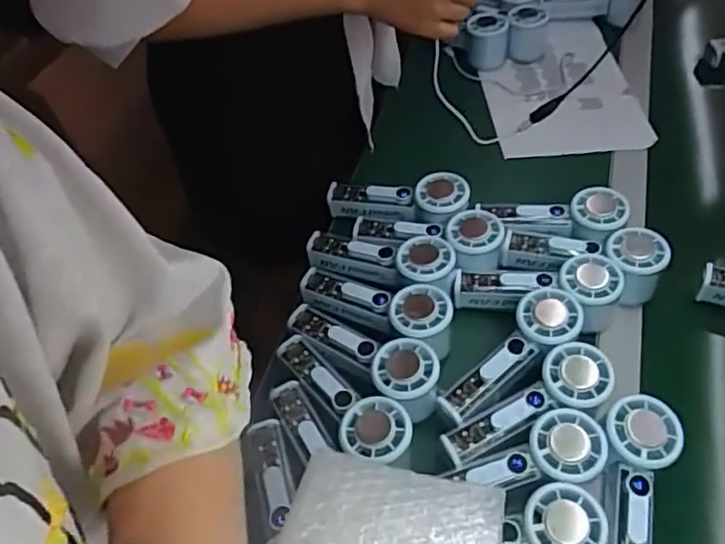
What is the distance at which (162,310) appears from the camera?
26.3 cm

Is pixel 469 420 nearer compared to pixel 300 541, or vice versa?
pixel 300 541

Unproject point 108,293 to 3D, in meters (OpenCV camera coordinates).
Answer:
(-0.103, 0.009, 0.252)

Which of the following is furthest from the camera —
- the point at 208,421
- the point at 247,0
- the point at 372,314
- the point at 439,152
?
the point at 439,152

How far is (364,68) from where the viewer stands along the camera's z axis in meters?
0.643

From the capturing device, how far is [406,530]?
37.1 centimetres

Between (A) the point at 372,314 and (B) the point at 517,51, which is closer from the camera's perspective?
(A) the point at 372,314

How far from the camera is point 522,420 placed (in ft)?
1.631

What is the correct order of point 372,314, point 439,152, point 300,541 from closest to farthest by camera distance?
point 300,541 < point 372,314 < point 439,152

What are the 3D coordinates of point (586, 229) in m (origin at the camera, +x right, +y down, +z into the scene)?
(0.225, -0.043, 0.606)

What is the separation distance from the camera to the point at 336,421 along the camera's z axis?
508mm

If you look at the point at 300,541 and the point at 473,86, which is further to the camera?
the point at 473,86

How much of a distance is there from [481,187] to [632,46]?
0.922 ft

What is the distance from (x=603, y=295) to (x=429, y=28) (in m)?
0.285

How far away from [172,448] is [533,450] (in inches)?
12.80

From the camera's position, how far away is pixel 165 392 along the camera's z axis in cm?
23.8

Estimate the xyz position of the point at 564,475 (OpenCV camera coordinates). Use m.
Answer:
(0.153, 0.154, 0.461)

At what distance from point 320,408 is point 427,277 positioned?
0.510 feet

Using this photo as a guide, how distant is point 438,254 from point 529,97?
0.345m

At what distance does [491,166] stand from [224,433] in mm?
599

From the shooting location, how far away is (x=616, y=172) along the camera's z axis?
29.25 inches

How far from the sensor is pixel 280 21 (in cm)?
52.0

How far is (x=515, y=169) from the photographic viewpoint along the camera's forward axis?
0.762 meters
